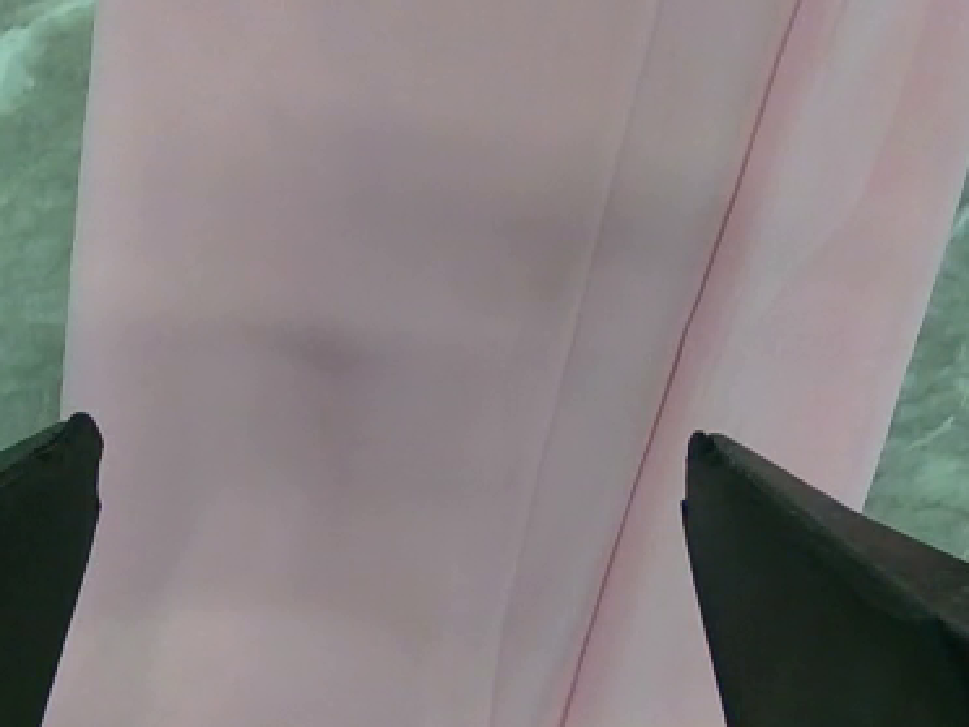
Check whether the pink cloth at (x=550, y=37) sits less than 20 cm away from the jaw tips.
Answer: Yes
